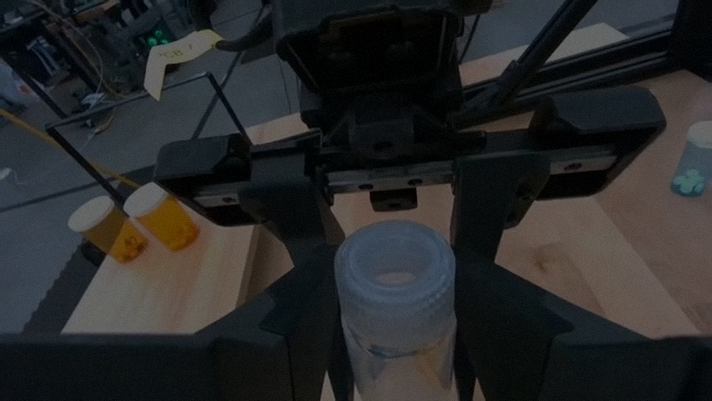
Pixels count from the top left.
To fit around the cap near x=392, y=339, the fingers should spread 0.030 meters.
